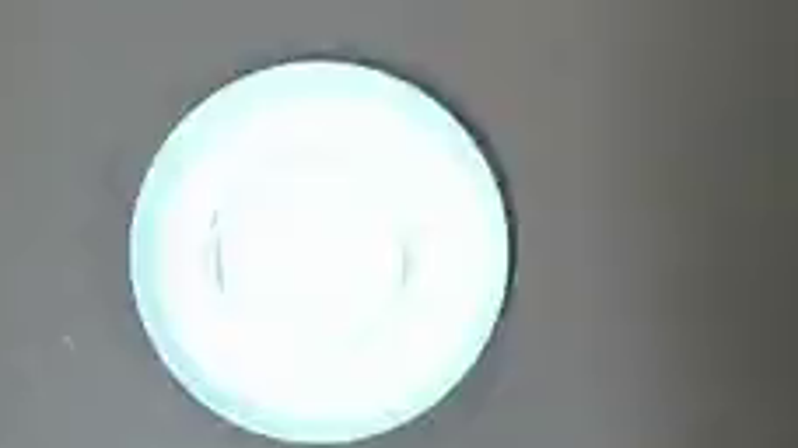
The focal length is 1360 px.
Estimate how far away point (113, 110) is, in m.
0.684
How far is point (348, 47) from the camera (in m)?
0.674
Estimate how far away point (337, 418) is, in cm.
67.8
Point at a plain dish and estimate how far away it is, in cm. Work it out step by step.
Location: (320, 253)
Opposite edges: (184, 116), (454, 386)
Size in pixels = sqrt((454 - 184)**2 + (386 - 116)**2) = 382 px
Physical size ~ 18.9 cm
Distance = focal length * physical size / size in pixels = 1360 * 18.9 / 382 = 67.3 cm
